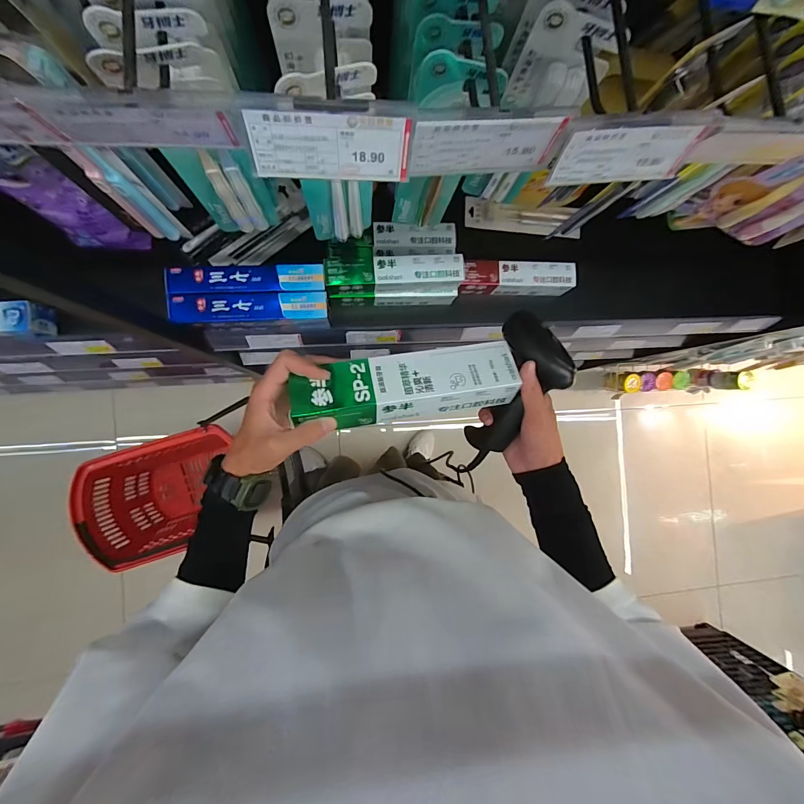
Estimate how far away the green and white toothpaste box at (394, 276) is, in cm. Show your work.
Edge pixels: (326, 278), (464, 275)
True size ≈ 23.0 cm
Size in the image = √((464 − 326)² + (278 − 275)²) = 138 px
Focal length ≈ 380 px
Depth = focal length × true size / size in the image = 380 × 23.0 / 138 = 63.3 cm
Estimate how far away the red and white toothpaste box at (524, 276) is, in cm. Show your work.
Edge pixels: (464, 278), (576, 280)
True size ≈ 21.0 cm
Size in the image = √((576 − 464)² + (280 − 278)²) = 112 px
Depth = focal length × true size / size in the image = 380 × 21.0 / 112 = 71.2 cm
